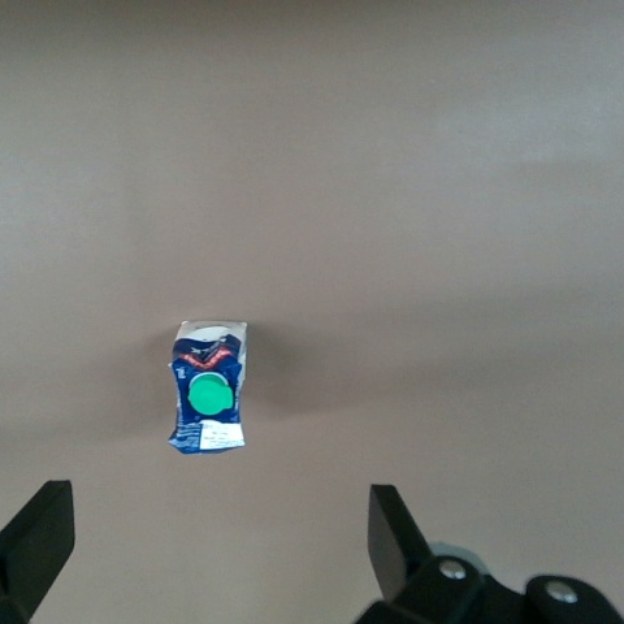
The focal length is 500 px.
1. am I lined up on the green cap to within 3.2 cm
no
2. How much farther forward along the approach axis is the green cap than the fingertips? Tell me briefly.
23.9 cm along the approach axis.
